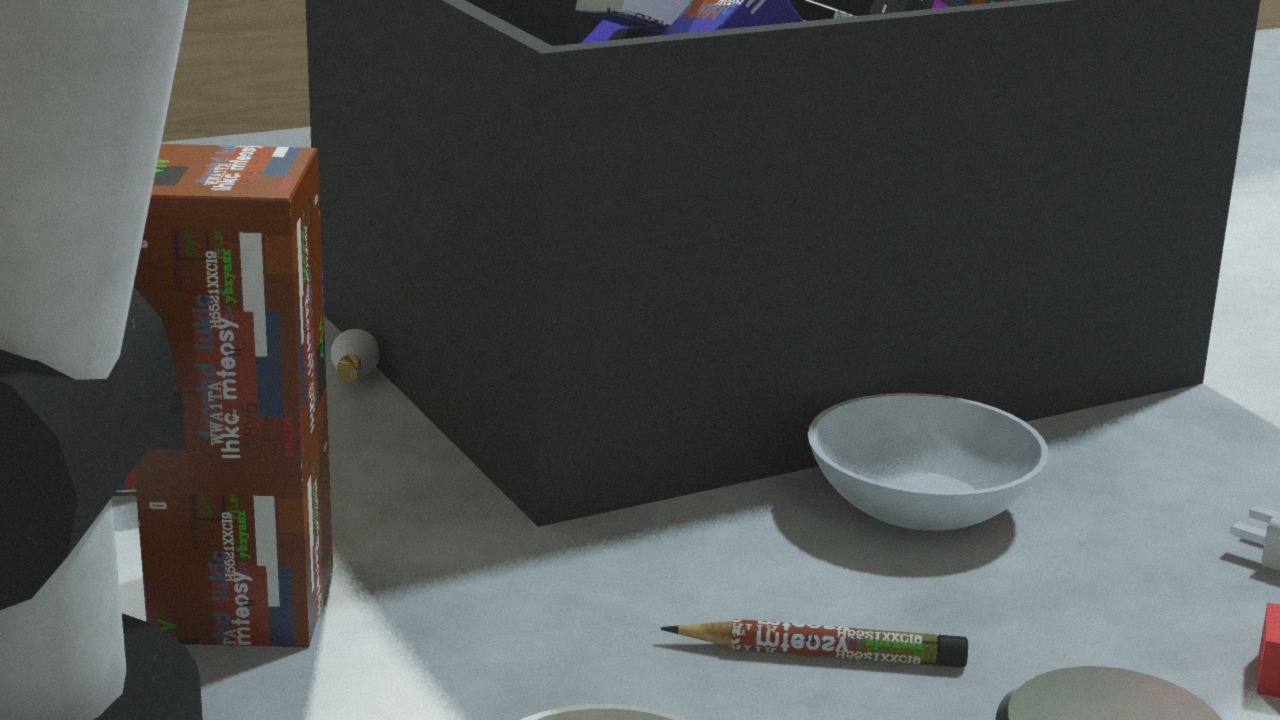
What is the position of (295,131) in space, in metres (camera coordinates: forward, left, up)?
(1.477, 0.257, 0.170)

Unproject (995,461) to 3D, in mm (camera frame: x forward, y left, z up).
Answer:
(947, -170, -48)

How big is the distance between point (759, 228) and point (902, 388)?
13.0 cm

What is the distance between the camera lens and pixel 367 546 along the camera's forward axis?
2.894 ft

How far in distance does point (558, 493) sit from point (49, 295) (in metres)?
0.334

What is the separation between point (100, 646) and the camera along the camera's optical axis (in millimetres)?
684

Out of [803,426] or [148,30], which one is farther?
[803,426]

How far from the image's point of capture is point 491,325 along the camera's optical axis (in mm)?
915

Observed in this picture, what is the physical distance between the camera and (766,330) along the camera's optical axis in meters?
0.925

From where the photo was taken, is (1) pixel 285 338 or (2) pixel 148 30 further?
(1) pixel 285 338

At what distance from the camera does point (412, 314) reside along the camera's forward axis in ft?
3.301

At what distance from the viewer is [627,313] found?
885mm

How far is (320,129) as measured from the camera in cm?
109.0

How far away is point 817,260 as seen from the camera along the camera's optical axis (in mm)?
925

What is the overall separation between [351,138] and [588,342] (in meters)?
0.237

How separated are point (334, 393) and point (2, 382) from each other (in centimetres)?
43.5

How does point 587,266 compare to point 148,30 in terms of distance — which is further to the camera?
point 587,266
